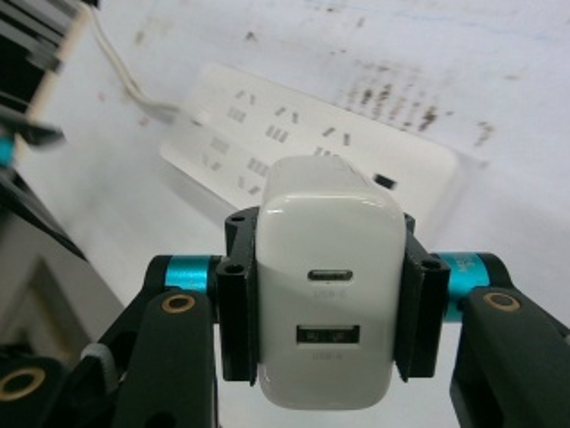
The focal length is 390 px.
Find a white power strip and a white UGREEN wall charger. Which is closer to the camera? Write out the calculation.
White power strip: pixel (250, 121), depth ≈ 27.1 cm
White UGREEN wall charger: pixel (331, 229), depth ≈ 7.9 cm
Compare the depths: 7.9 < 27.1
Closer: white UGREEN wall charger
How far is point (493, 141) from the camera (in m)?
0.212
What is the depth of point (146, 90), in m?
0.397
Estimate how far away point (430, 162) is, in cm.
19.7
